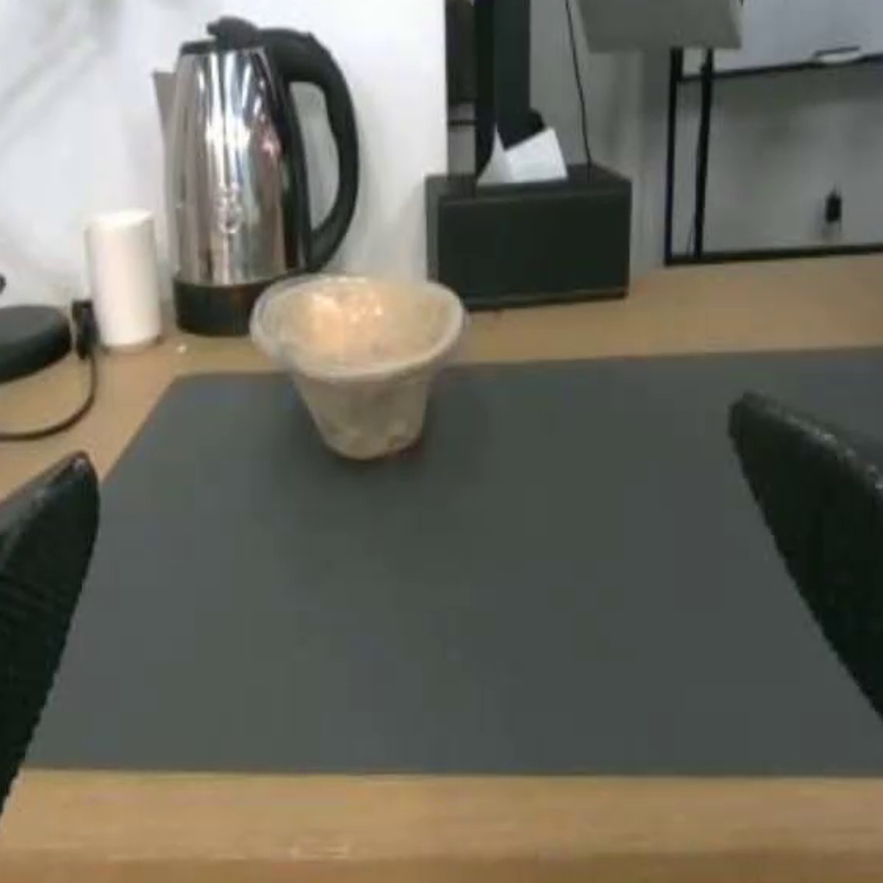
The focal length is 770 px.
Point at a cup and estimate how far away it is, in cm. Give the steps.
Pixel: (118, 240)
Opposite edges: (90, 283), (157, 276)
Apparent size = √((157 - 90)² + (283 - 276)²) = 67 px
True size ≈ 6.4 cm
Distance from the camera = focal length × true size / apparent size = 770 × 6.4 / 67 = 73.6 cm
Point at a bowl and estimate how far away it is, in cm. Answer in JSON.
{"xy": [370, 373], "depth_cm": 44.6}
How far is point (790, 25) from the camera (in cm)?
255.5
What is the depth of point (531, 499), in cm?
44.2
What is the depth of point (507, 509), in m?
0.438
